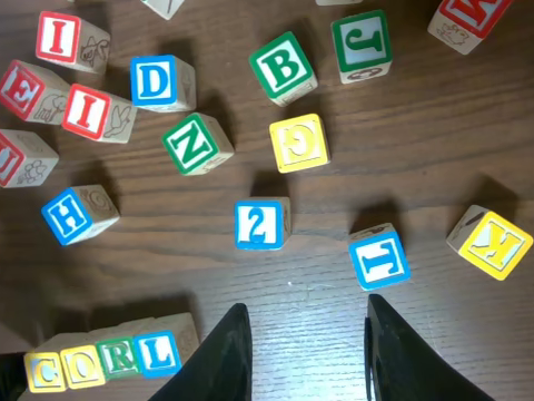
Which side of the green-lettered cube at <196, 144> would I tap, left or right as seen in the image, to move it farther from the yellow cube at <300, 142>?
Right
Does a push to the left in the image carry the green-lettered cube at <196, 144> toward or away from the yellow cube at <300, 142>?
Away from
